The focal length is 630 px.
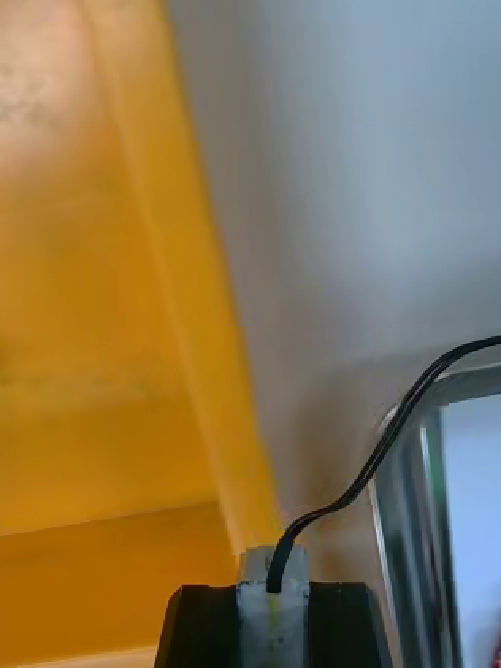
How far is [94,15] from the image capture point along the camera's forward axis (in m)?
0.136

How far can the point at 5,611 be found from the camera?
0.786ft

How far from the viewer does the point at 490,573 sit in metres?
0.280

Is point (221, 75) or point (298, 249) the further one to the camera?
point (298, 249)

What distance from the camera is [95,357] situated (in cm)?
24.2

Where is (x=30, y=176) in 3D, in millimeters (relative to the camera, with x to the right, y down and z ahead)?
(-75, -54, 216)

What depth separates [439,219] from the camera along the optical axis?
22.1 centimetres

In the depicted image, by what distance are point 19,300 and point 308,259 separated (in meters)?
0.108

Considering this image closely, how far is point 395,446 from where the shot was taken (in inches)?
8.85

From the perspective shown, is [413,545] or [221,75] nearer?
[221,75]

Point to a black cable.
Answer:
(417,392)

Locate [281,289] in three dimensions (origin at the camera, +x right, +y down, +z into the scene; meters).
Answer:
(0.012, -0.017, 0.233)

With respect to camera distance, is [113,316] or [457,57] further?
[113,316]

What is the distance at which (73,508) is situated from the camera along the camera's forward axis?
10.60 inches

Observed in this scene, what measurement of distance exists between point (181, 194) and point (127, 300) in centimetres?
8.8

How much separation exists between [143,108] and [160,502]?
174 mm

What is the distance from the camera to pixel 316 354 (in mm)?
243
